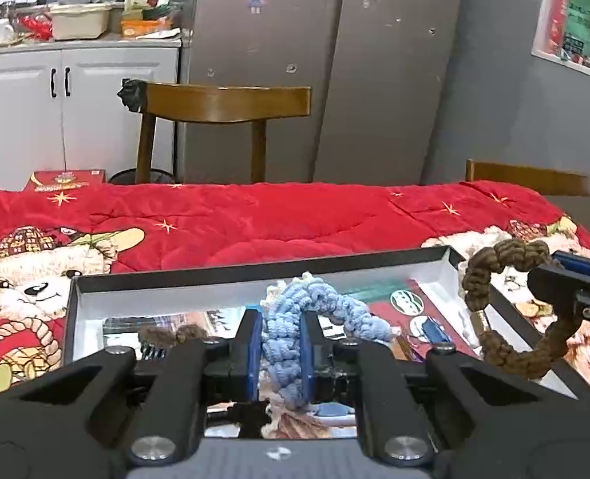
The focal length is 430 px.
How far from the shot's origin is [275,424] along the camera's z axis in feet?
0.767

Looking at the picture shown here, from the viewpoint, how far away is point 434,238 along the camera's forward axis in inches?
18.49

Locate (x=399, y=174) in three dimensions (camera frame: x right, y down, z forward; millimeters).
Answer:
(402, -249, 1596)

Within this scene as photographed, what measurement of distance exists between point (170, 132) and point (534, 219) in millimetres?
1342

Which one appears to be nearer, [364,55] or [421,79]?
[364,55]

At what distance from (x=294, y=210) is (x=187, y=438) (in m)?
0.420

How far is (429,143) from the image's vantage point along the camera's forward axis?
1.635 meters

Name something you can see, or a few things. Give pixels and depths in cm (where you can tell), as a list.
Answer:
- shallow open box [225, 276]: 30.7 cm
- steel fridge [339, 22]: 121.9 cm
- brown scrunchie [494, 314]
- light blue braided scrunchie [322, 305]
- red blanket [225, 222]: 43.3 cm

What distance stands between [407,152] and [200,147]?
0.764m

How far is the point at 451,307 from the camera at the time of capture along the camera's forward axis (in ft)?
1.161

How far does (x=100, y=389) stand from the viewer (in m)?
0.077

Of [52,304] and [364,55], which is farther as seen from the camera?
[364,55]

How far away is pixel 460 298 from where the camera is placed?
35.9 cm

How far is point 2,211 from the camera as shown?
1.242 feet

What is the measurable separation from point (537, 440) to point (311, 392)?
58 mm

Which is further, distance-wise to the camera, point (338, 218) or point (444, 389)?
point (338, 218)

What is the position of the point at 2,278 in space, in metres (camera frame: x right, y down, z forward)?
(-0.247, 0.036, 0.301)

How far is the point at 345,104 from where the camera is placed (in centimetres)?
138.2
